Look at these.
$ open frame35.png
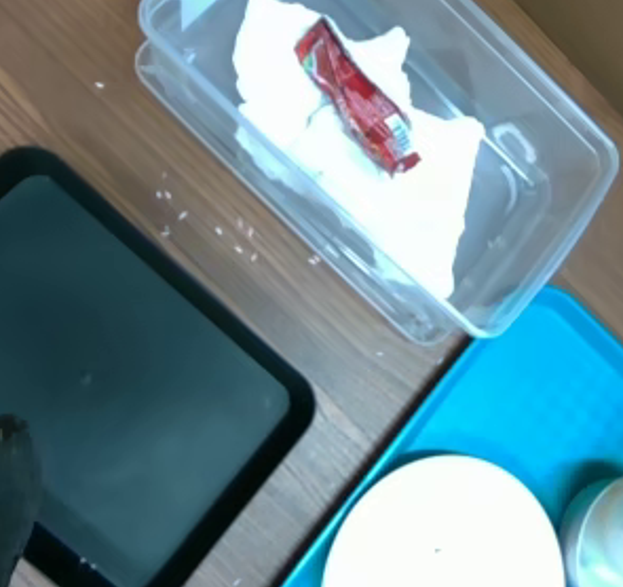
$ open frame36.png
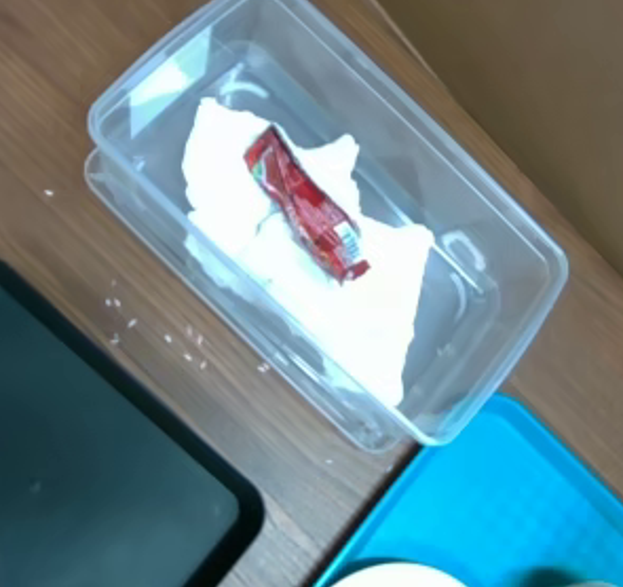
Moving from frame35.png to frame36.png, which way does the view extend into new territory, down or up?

up

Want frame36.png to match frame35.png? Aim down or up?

down

